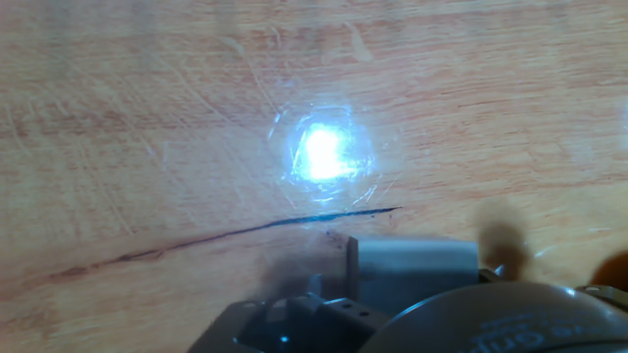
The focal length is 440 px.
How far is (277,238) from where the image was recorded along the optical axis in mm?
232

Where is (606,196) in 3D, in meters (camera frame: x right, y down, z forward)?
(0.154, 0.010, 0.239)

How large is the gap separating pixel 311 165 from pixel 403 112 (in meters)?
0.06

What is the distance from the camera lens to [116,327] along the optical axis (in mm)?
226

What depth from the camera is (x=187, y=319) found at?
0.23 meters

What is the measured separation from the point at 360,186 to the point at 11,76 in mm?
194

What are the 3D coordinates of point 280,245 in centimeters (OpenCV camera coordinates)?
(-2.1, 3.5, 23.2)

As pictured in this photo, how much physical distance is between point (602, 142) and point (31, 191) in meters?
0.30

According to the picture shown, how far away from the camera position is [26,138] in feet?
0.76

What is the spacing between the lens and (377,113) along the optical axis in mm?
239

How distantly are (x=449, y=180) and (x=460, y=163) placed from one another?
1.1cm

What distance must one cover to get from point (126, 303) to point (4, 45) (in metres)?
0.15

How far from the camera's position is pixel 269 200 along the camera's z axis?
0.767 feet

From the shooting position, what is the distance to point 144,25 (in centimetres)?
24.0

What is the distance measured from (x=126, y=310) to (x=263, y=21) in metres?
0.17

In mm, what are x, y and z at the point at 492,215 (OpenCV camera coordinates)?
(91, 20, 237)

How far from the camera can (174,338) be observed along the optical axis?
0.23m

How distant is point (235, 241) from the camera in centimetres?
23.2
